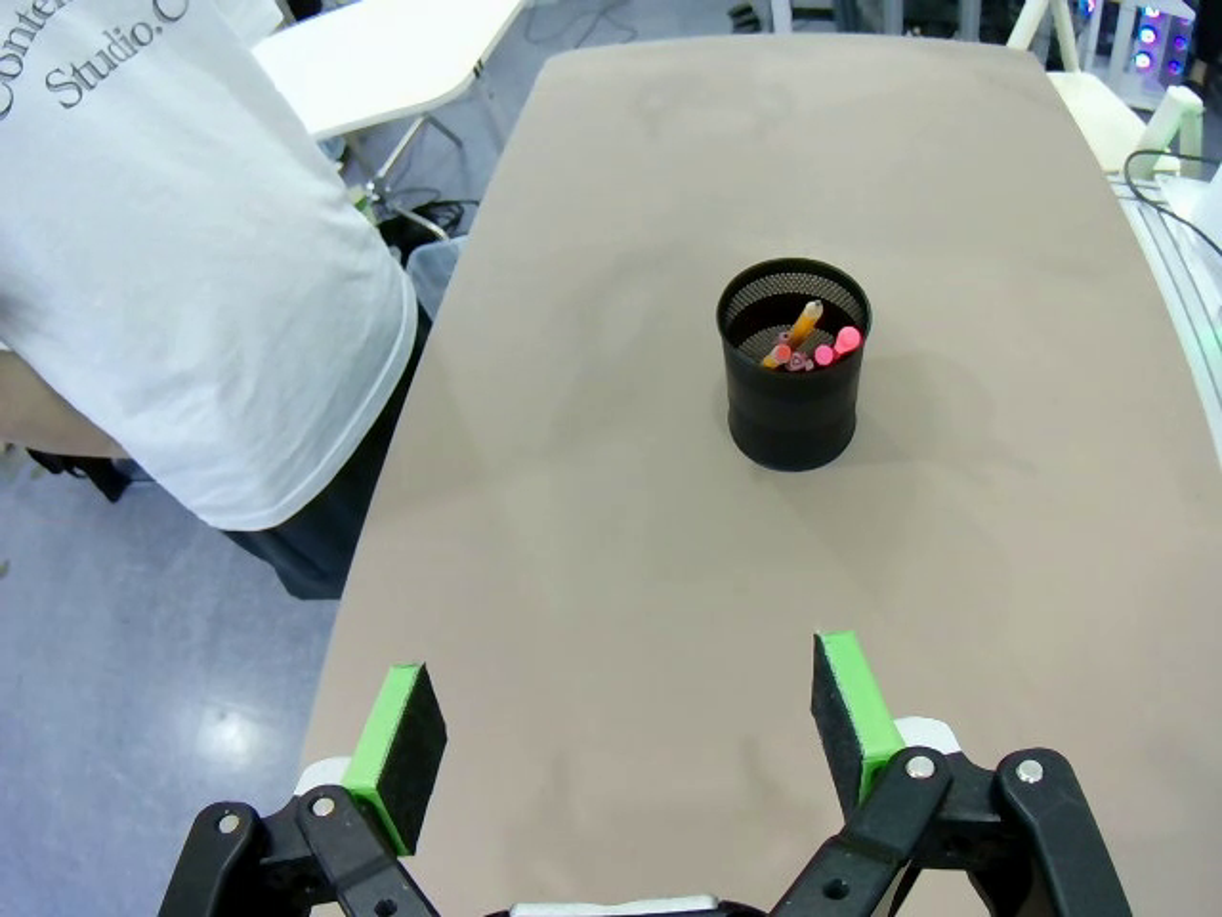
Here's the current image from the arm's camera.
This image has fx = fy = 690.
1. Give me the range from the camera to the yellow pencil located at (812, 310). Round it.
Around 36 centimeters
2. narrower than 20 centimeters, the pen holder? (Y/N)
Y
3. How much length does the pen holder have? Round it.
Around 12 centimeters
